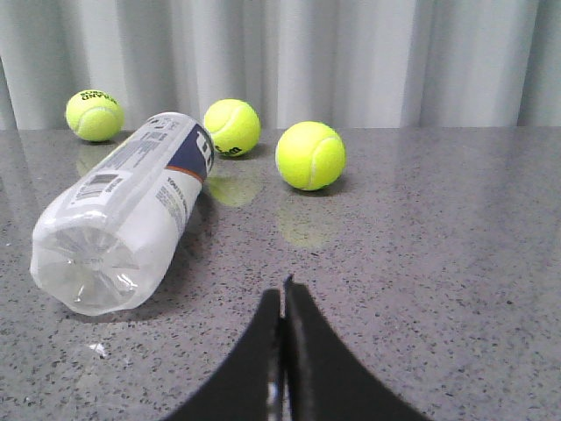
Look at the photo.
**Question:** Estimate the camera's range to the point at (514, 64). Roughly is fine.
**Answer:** about 62 cm

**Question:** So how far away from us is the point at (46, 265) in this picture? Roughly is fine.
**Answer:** about 23 cm

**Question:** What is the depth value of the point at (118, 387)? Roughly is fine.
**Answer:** about 21 cm

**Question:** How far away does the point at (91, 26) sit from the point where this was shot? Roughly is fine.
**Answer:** about 59 cm

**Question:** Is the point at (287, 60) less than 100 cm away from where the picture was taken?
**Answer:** yes

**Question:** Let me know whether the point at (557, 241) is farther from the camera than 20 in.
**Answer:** no

